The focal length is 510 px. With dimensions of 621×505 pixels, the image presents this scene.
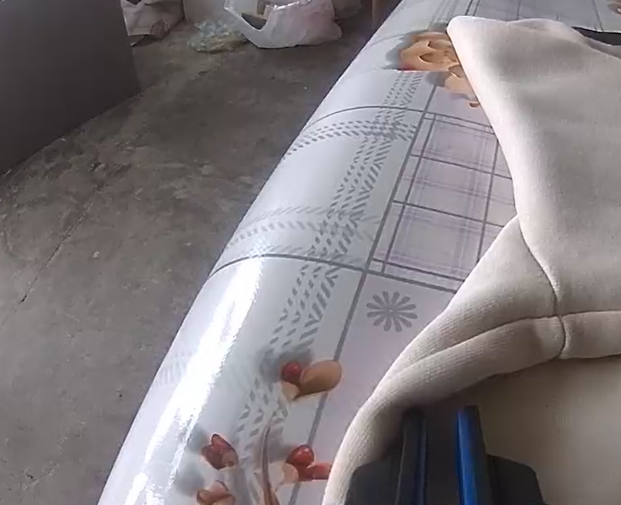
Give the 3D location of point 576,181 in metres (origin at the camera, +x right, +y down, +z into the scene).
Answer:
(0.090, -0.026, 0.158)

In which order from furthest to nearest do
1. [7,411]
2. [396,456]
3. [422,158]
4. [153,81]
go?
[153,81], [7,411], [422,158], [396,456]

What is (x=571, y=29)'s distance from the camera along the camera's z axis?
0.809 feet

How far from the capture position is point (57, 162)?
1083 mm

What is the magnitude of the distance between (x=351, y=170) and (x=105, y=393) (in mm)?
628

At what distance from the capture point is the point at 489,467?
3.28 inches

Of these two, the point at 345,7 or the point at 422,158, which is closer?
the point at 422,158

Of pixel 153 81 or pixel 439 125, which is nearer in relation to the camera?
pixel 439 125

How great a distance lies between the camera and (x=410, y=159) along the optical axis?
197mm

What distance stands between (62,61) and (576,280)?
4.046 feet

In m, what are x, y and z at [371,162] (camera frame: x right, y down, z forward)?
(0.023, -0.035, 0.198)

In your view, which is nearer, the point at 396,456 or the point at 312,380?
the point at 396,456

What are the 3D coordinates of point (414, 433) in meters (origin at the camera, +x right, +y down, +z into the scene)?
(0.020, 0.037, 0.098)

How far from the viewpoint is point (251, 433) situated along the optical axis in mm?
129

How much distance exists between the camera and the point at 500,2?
1.056ft

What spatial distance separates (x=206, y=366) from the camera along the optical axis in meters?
0.148

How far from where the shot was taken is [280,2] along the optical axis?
4.180 ft

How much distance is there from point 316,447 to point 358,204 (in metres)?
0.090

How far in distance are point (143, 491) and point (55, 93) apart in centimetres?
120.5

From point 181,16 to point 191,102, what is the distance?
566 millimetres

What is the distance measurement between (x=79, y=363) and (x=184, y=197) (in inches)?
14.26

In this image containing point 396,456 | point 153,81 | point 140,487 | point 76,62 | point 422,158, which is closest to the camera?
point 396,456

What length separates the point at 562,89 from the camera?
20.2 cm
